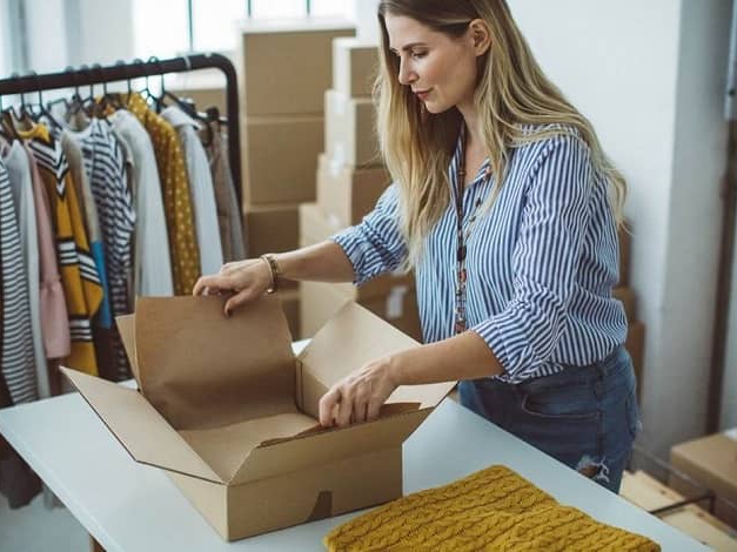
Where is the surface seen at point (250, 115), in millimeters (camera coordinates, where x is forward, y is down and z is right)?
(3459, -485, -355)

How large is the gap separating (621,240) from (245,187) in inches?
45.4

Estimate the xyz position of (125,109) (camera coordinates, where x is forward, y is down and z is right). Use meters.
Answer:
(2.47, -0.36, -0.53)

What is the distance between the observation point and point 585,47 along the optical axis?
316 cm

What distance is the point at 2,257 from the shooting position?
87.7 inches

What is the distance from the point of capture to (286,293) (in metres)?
3.59

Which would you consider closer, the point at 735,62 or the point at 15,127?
the point at 15,127

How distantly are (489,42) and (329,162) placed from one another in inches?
63.6

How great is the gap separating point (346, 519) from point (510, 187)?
0.54 meters

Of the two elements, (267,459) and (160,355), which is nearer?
(267,459)

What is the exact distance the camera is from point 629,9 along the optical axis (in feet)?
9.84

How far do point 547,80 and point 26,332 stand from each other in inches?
45.9

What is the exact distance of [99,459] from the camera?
1.70m

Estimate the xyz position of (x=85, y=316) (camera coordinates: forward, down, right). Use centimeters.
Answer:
(234, 8, -58)

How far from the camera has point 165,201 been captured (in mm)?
2464

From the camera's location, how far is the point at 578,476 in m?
1.67

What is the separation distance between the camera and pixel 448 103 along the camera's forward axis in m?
1.74

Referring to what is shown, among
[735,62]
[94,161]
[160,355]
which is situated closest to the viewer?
[160,355]

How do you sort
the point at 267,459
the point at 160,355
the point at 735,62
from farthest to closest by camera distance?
the point at 735,62 > the point at 160,355 > the point at 267,459

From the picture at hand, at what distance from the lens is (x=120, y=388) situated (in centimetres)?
164

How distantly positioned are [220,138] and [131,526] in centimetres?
122

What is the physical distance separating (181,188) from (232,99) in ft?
0.75

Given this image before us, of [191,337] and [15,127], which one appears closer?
[191,337]
